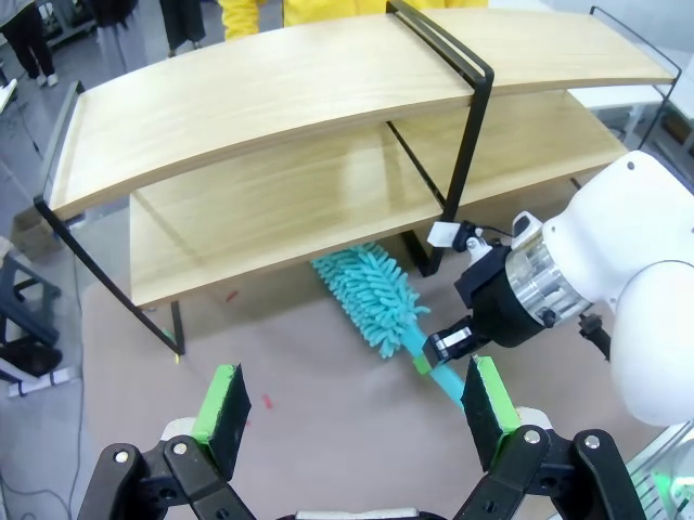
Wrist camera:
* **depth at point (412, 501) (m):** 0.449
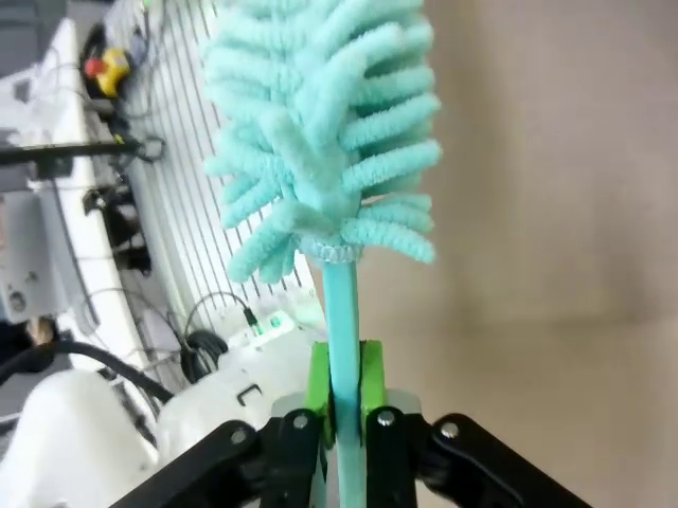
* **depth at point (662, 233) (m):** 0.198
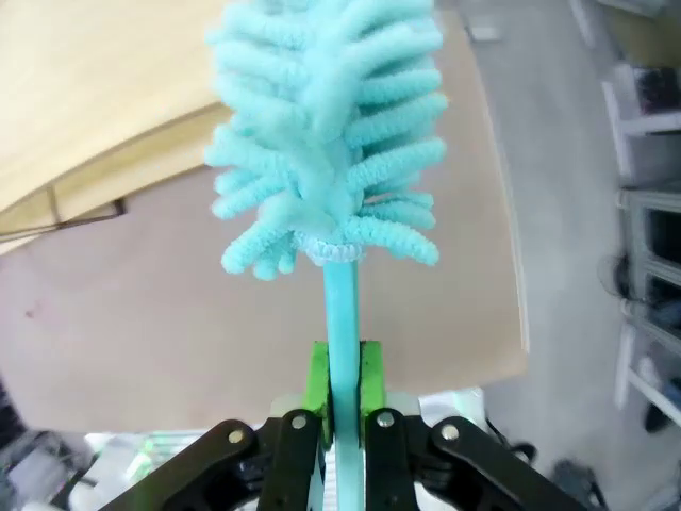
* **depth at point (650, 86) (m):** 1.090
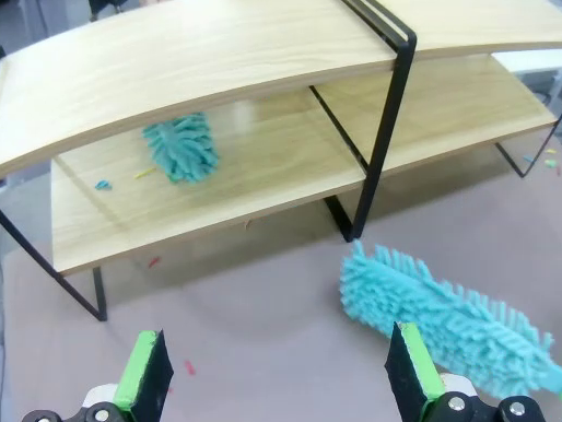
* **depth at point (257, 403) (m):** 0.484
